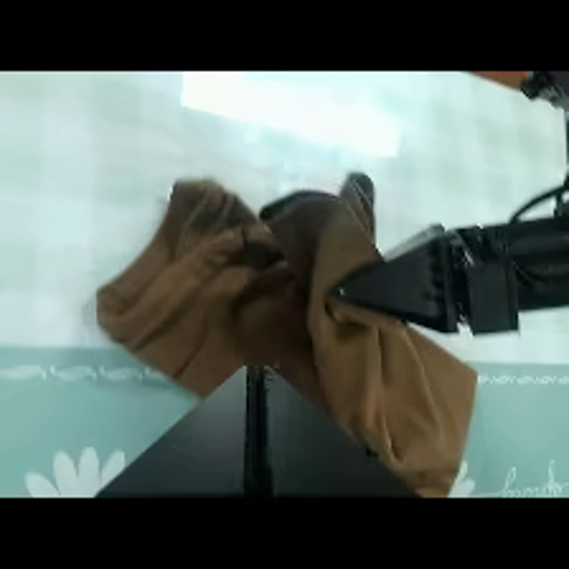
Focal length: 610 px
In camera coordinates, pixel 301,113 has a depth of 0.599 meters.
The range from the camera to pixel 57,118 is 0.470 meters.
Along the camera's viewing axis, pixel 412,125 is 0.679 meters out.
The depth of pixel 107,295 is 0.452 meters.
